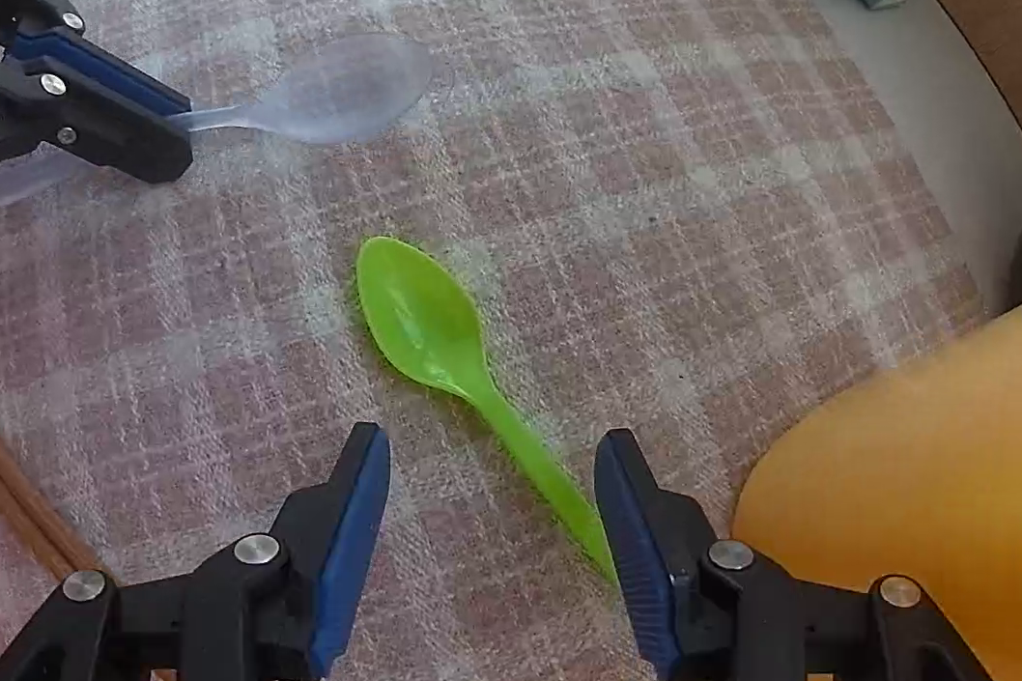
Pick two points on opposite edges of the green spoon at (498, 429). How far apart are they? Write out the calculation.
Real span ≈ 9.2 cm
Opposite edges: (366, 240), (576, 540)
Apparent span = √((576 - 366)² + (540 - 240)²) = 366 px
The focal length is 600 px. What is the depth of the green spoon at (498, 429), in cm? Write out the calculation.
Distance from the camera = focal length · real span / apparent span = 600 · 9.2 / 366 = 15.1 cm
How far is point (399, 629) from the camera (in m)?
0.123
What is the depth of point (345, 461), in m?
0.105
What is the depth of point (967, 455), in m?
0.066
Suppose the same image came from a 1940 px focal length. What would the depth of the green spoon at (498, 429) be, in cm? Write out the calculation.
Distance from the camera = focal length · real span / apparent span = 1940 · 9.2 / 366 = 48.8 cm
